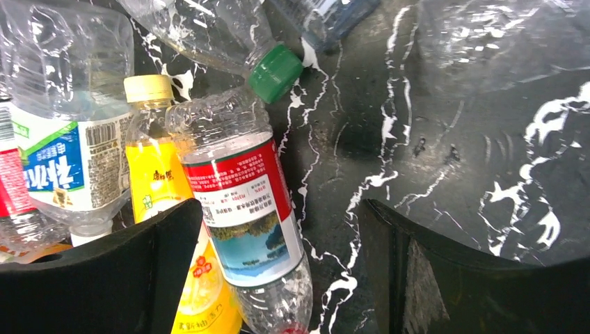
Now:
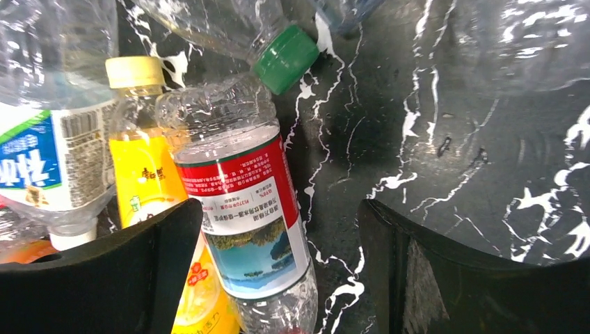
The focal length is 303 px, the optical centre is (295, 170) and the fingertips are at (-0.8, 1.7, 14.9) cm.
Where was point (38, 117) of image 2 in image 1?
[67, 127]
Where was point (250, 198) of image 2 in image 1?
[246, 193]
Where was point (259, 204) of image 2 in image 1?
[254, 199]
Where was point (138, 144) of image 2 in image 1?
[150, 149]
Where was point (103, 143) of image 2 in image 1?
[120, 151]
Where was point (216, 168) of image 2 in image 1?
[216, 166]
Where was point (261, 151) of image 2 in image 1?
[255, 152]
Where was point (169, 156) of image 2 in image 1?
[177, 158]
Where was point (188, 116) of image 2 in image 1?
[193, 122]
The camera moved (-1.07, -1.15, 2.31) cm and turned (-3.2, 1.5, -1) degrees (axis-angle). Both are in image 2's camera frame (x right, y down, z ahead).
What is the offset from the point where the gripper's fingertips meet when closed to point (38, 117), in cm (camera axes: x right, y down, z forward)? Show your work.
Same point in image 1: (67, 127)
Lens distortion: small
Corrected for the turn = (67, 127) rotated by (3.2, -1.5, 1) degrees = (53, 104)
Shift in x = 53 - 38 = 15 px
Pixels from centre = 53 - 295 = -242 px
Depth = (focal length * move right - pixels from centre * move ahead) / shift = (303 * (-1.07) - (-242) * 2.31) / 15 = (-324.21 - (-559.02)) / 15 = 234.81 / 15 = 15.7 cm
Right of the camera ~ -13.5 cm
Down from the camera ~ -2.8 cm
Offset = (right, down, depth) - fingertips = (-13.5, -2.8, 15.7) - (-0.8, 1.7, 14.9) = (-12.7, -4.5, 0.8) cm
Between the fingers? no
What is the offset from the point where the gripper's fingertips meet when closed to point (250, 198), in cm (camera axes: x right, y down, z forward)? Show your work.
Same point in image 1: (246, 193)
Lens distortion: small
Corrected for the turn = (246, 193) rotated by (3.2, -1.5, 1) degrees = (238, 175)
Shift in y = 175 - 198 = -23 px
Pixels from centre = 175 - 170 = 5 px
Depth = (focal length * move down - pixels from centre * move ahead) / shift = (303 * (-1.15) - 5 * 2.31) / (-23) = (-348.45 - 11.55) / (-23) = -360 / (-23) = 15.7 cm
Right of the camera = (x - centre x) * depth / focal length = (250 - 295) * 15.7 / 303 = -2.3 cm
Down from the camera = (y - centre y) * depth / focal length = (198 - 170) * 15.7 / 303 = 1.5 cm
Offset = (right, down, depth) - fingertips = (-2.3, 1.5, 15.7) - (-0.8, 1.7, 14.9) = (-1.5, -0.2, 0.8) cm
Between the fingers? maybe
